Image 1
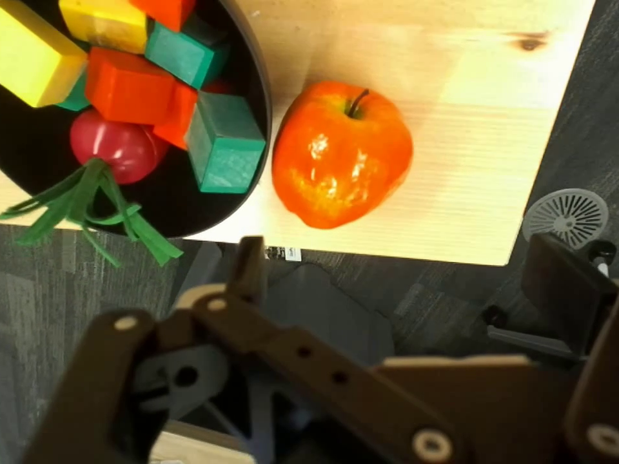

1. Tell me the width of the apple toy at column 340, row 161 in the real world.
About 0.083 m.
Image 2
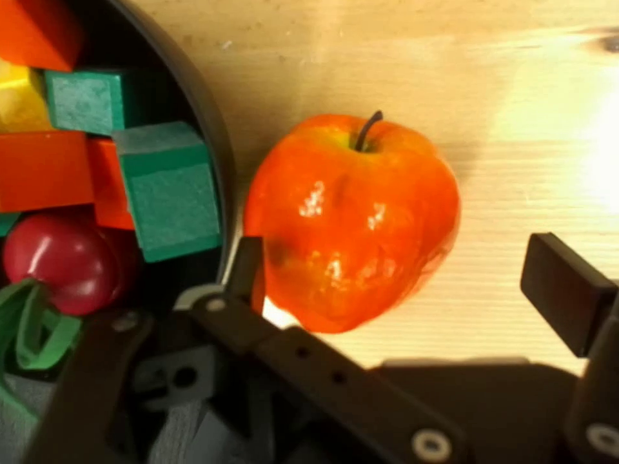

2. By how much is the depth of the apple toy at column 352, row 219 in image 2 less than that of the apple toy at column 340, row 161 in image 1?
0.108 m.
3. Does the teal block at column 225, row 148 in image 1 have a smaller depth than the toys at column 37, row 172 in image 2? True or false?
False.
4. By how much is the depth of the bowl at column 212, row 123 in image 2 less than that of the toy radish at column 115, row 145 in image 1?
0.106 m.
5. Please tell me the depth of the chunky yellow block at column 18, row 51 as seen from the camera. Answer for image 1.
About 0.249 m.
